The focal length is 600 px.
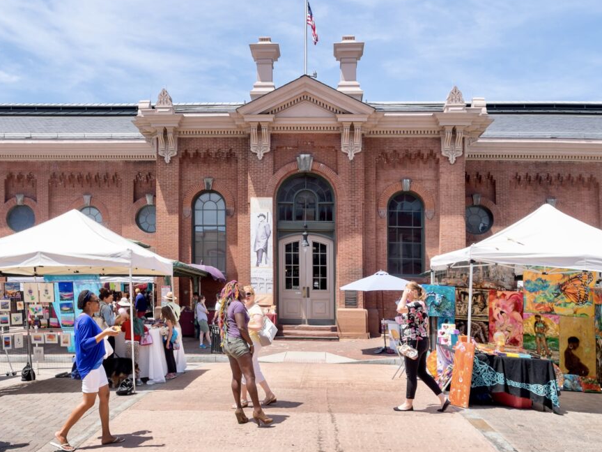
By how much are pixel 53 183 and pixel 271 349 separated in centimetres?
1137

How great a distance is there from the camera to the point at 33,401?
32.1ft

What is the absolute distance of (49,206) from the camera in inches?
882

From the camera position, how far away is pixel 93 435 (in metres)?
7.57

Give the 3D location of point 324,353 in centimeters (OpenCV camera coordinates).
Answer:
(63, 344, 1603)

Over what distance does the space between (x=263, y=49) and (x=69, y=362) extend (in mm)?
12667

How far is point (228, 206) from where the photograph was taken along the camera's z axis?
20.9 meters

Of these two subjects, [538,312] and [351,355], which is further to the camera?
[351,355]

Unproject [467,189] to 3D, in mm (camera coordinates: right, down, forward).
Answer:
(6217, -1363, 22258)

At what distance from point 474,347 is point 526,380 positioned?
923 millimetres

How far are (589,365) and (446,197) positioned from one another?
32.2ft

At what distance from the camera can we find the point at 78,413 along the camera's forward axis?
268 inches

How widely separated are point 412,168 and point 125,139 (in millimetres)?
10883

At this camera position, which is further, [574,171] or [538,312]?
[574,171]

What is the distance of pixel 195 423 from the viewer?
8.17 m

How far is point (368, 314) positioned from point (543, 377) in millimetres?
10641

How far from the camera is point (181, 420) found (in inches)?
327

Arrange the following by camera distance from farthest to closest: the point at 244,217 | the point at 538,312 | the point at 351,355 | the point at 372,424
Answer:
1. the point at 244,217
2. the point at 351,355
3. the point at 538,312
4. the point at 372,424

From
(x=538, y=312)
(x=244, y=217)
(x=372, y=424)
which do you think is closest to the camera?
(x=372, y=424)

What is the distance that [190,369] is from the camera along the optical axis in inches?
519

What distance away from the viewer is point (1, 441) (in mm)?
7387

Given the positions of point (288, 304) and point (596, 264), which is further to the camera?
point (288, 304)

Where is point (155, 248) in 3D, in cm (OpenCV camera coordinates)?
(-512, 80, 2093)
